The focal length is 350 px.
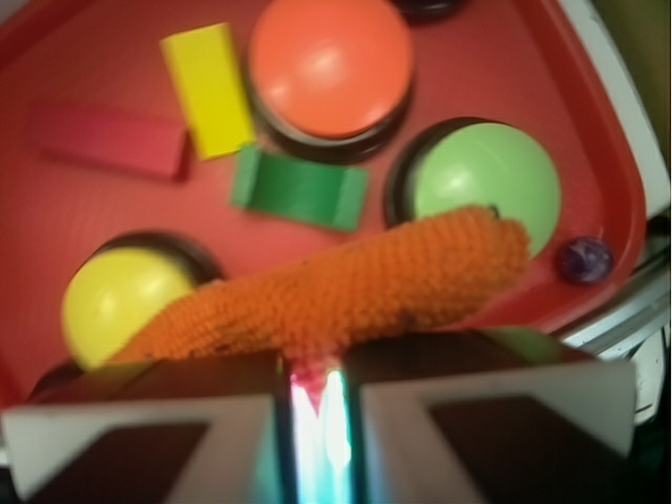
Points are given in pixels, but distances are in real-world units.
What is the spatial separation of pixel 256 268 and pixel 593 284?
0.184 meters

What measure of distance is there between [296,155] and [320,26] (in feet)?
0.191

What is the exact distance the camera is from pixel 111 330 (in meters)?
0.161

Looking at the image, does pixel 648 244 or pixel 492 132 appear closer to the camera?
pixel 492 132

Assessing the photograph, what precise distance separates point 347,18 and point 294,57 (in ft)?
0.095

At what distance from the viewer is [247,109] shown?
176 mm

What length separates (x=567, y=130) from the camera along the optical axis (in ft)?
0.617

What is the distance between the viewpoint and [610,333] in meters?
0.183

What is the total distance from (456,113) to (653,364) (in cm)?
20.9

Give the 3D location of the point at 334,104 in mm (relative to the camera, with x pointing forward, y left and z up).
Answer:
(150, -7, 67)

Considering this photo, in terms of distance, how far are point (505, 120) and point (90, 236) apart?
24.3 centimetres

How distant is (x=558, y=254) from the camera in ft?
0.625

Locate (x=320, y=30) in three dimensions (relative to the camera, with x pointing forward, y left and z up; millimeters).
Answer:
(146, -1, 98)

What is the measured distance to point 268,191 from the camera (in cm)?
16.6

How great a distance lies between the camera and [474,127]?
153mm

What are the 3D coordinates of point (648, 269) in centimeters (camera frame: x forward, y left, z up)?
(18.9, -19.7, -0.7)

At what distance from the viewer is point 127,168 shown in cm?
17.6

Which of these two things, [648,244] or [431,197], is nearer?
[431,197]

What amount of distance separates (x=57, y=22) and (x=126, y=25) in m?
0.044

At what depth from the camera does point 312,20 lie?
0.477ft
